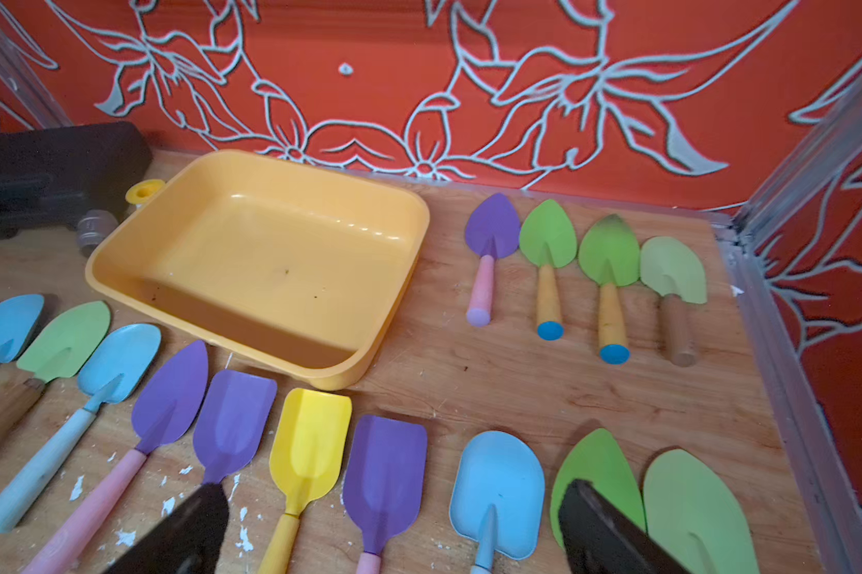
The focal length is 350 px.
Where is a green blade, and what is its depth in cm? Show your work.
Position in the image: (547, 237)
Endpoints: (528, 216), (572, 260)
Size in pixels = sqrt((572 - 528)^2 + (260 - 216)^2) = 62 px
True size: about 8.0 cm
Depth = focal length * true size / size in pixels = 350 * 8.0 / 62 = 45.2 cm
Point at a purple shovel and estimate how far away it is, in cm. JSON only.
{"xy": [386, 470], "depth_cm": 31.4}
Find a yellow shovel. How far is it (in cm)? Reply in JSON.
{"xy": [306, 453], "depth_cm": 33.0}
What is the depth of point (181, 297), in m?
0.447
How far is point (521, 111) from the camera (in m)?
0.474
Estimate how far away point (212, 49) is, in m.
0.524
